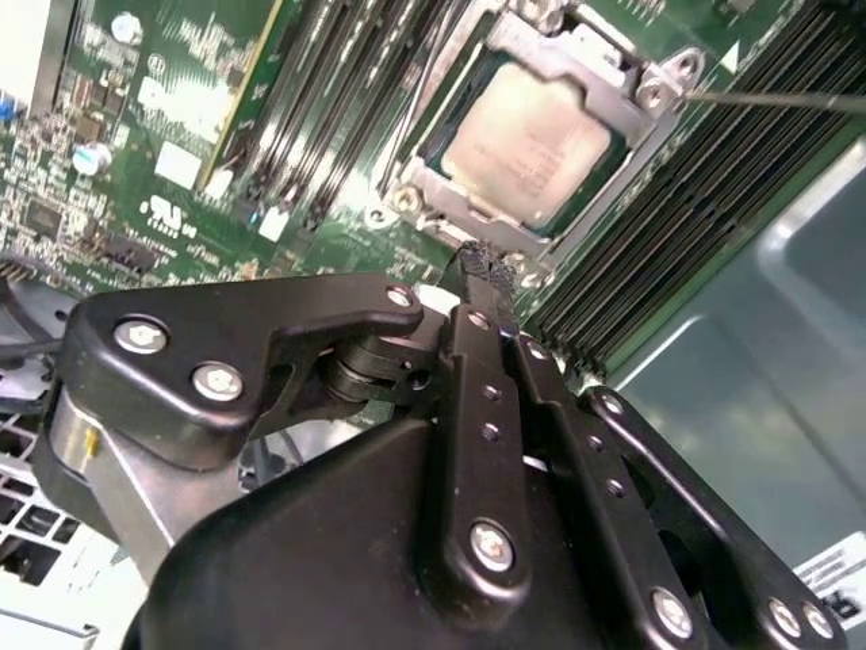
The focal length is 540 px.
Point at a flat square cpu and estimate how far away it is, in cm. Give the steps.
Location: (541, 129)
Opposite edges: (484, 201), (569, 88)
Span in pixels = sqrt((569 - 484)^2 + (201 - 88)^2) = 141 px
Physical span ≈ 4.2 cm
Depth = focal length * physical span / span in pixels = 540 * 4.2 / 141 = 16.1 cm
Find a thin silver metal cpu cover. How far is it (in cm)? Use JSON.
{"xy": [596, 61], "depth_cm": 15.7}
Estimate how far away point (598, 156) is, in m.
0.171
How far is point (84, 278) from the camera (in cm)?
20.7
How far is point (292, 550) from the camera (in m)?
0.057
